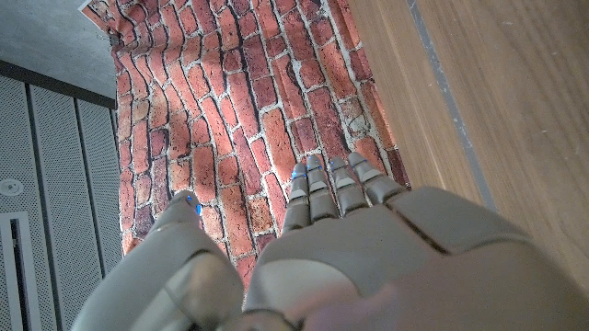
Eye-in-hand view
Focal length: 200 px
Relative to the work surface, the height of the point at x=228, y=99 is forty centimetres.
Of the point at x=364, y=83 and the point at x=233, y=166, the point at x=364, y=83 is lower.
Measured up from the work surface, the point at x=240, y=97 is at thirty-six centimetres.
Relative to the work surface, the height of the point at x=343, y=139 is twelve centimetres.
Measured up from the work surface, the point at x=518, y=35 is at zero centimetres.
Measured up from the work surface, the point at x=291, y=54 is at nineteen centimetres.
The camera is sixteen centimetres above the work surface.
